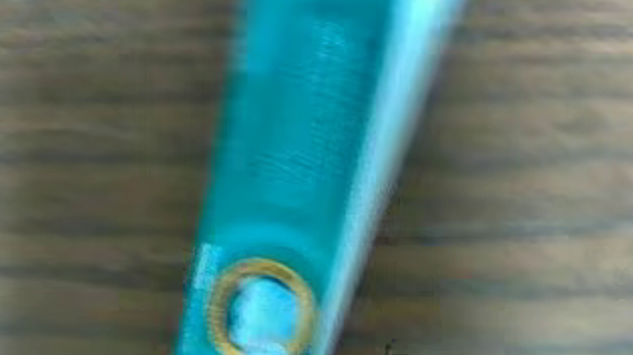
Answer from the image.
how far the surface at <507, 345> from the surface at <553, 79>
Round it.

5 cm

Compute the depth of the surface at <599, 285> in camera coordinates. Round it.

11 cm

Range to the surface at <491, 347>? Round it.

11 cm

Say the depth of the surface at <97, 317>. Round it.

11 cm

